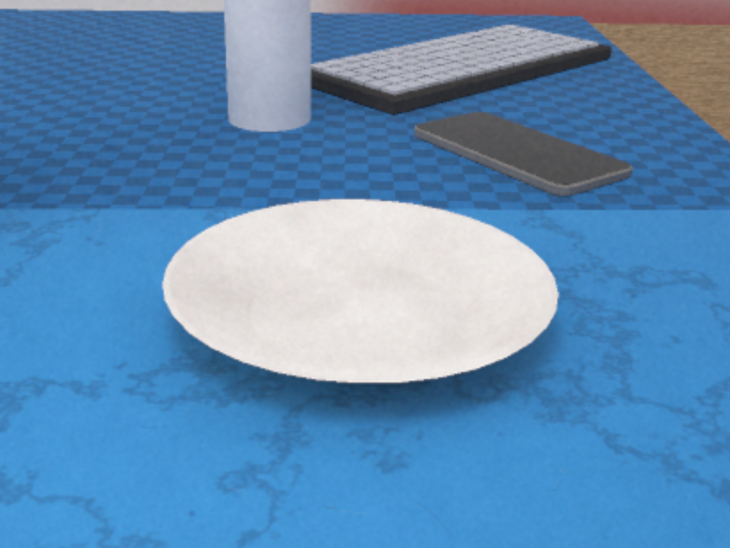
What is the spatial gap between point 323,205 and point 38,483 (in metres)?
0.229

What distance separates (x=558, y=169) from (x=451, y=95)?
0.191 m

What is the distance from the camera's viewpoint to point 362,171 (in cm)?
60.6

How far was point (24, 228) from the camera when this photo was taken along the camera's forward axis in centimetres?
50.4

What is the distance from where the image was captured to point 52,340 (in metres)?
0.398

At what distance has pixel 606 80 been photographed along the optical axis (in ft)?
2.730

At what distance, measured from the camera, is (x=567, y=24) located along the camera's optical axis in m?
1.059

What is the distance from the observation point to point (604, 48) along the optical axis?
0.891 meters

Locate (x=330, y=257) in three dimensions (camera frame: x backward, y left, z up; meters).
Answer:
(-0.470, 0.018, 0.009)

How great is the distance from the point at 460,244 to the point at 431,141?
0.209m

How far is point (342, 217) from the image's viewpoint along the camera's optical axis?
485 millimetres

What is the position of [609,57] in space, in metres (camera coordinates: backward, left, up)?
(-0.902, -0.243, 0.216)

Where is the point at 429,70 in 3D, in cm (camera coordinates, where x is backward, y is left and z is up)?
(-78.6, -5.7, 17.9)

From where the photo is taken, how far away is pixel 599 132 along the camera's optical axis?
0.695m

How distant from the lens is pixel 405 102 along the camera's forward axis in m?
0.722
